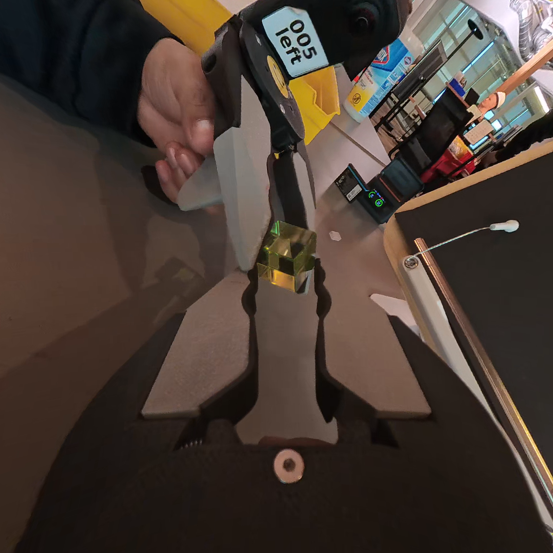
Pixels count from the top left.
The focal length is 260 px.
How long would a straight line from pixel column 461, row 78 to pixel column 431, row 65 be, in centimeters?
approximately 426.4 cm
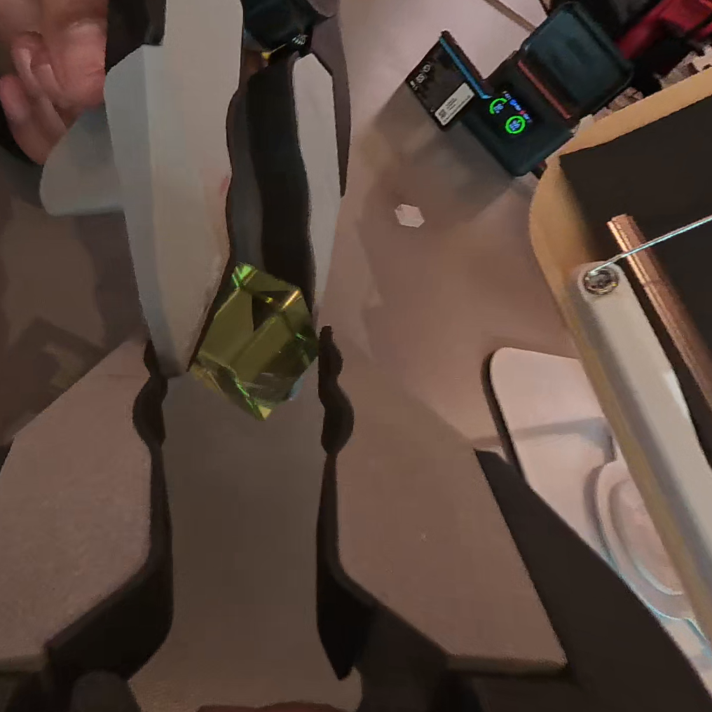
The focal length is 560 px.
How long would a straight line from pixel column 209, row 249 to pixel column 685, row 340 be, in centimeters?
approximately 18.8 cm
